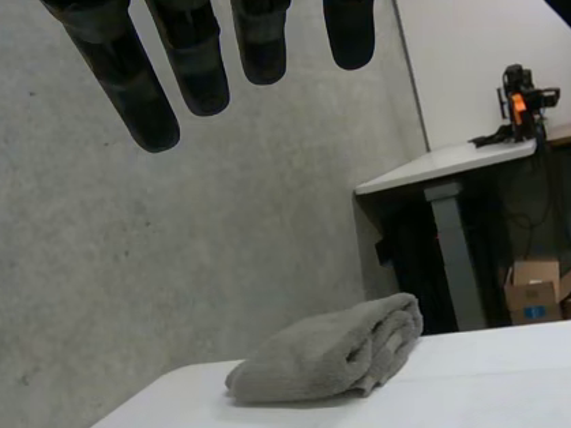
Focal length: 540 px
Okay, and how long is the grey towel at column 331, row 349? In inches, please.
10.1 in
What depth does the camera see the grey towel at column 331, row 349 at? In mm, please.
596 mm
